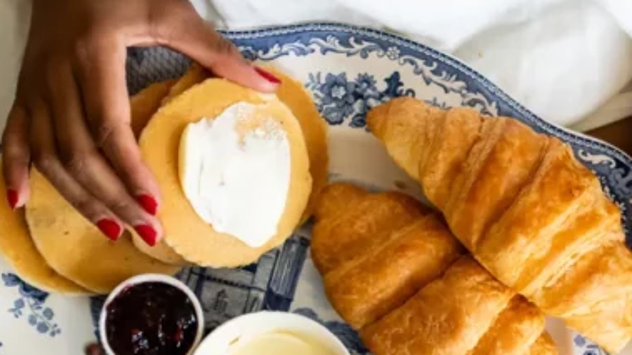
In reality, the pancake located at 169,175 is 8.6 cm wide.
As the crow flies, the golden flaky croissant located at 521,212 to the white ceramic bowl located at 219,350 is 15.3 cm.
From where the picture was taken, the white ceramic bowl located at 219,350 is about 67.0 cm away.
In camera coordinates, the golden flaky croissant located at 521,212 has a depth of 64.5 cm.
